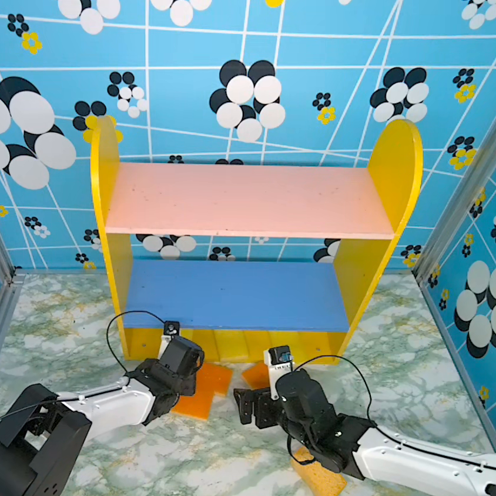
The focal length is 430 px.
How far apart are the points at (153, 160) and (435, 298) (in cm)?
85.9
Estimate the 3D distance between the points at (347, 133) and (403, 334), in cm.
51.2
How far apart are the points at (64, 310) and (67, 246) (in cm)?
19.0
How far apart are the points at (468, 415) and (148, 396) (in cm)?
75.2
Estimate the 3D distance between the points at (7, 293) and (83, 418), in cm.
84.5
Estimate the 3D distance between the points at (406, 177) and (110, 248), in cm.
49.7
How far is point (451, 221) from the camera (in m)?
1.096
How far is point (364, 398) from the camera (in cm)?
97.7
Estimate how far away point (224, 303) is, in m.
0.985
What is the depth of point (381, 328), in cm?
110.6
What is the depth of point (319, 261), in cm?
124.7
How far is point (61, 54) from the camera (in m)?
0.838
